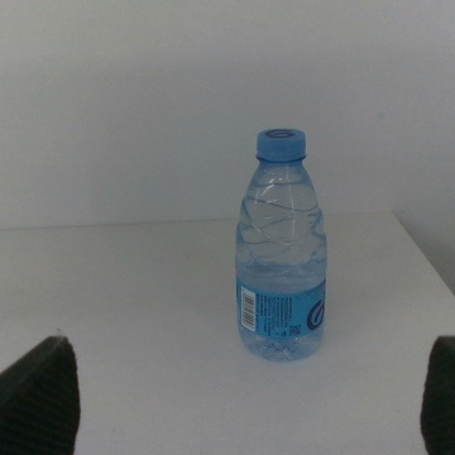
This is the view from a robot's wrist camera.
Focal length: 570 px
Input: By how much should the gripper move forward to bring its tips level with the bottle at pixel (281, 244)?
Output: About 26.1 cm.
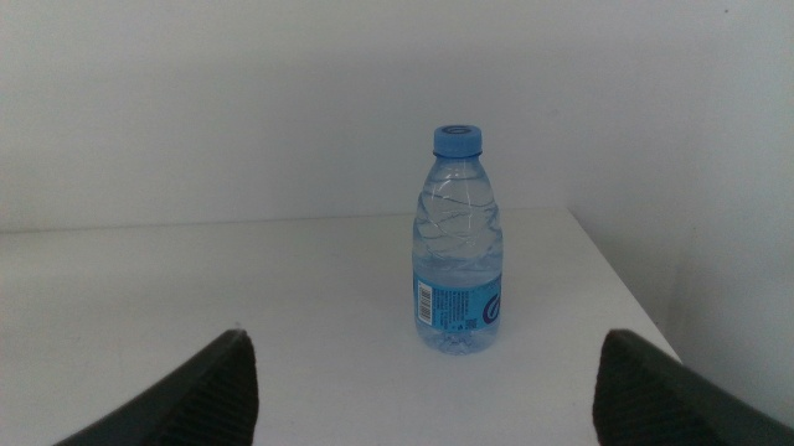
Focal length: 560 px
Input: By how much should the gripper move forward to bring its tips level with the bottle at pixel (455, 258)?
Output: About 25.8 cm.
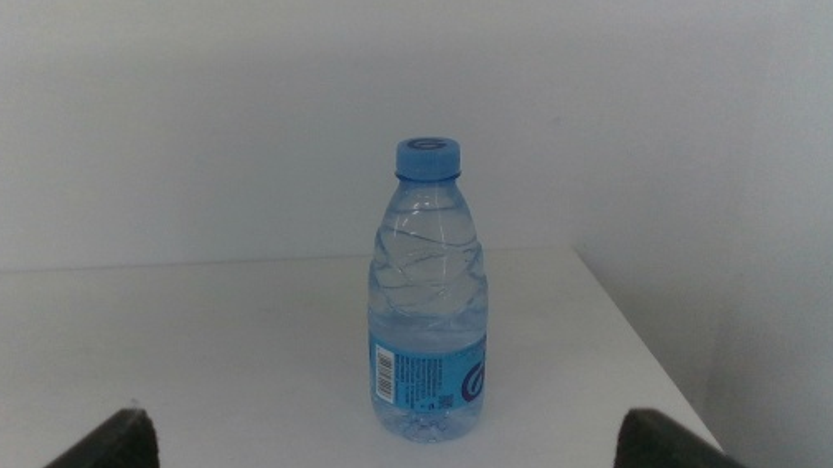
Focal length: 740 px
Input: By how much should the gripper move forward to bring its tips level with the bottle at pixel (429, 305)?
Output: About 25.9 cm.
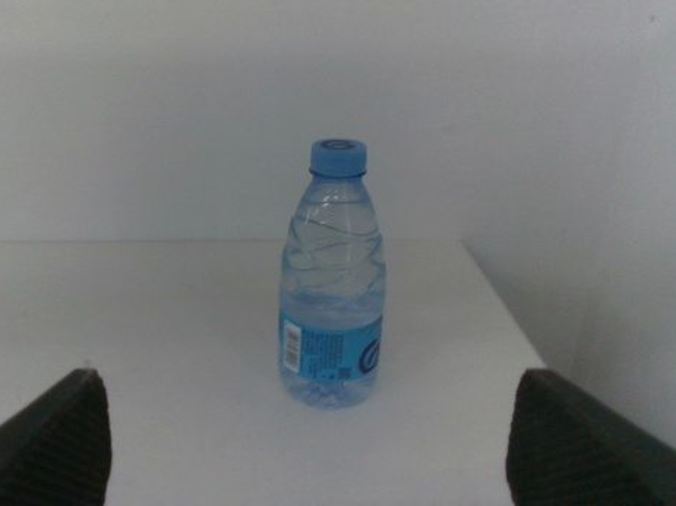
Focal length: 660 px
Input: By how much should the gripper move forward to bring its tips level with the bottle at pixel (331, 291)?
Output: About 25.9 cm.
